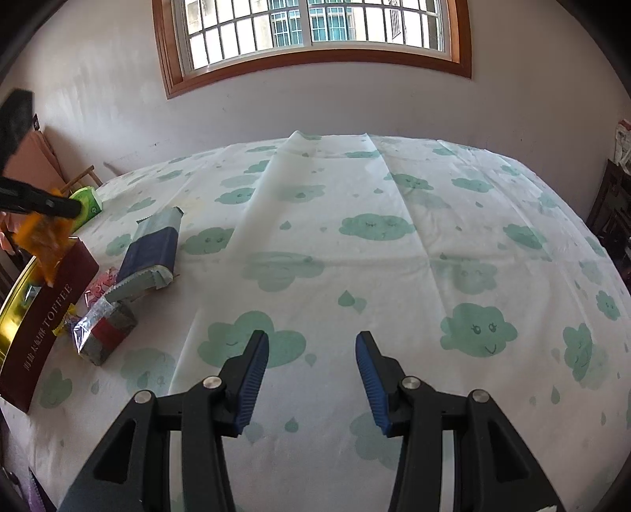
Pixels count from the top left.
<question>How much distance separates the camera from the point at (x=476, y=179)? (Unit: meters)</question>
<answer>around 0.294 m</answer>
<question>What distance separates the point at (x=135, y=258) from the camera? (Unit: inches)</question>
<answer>around 6.6 in</answer>
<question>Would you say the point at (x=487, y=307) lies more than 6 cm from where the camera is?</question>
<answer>yes</answer>
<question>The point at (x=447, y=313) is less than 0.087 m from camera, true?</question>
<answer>no</answer>
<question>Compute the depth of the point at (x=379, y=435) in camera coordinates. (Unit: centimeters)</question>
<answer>around 10.1 cm</answer>
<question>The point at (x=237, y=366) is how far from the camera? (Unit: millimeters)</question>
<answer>around 88 mm</answer>
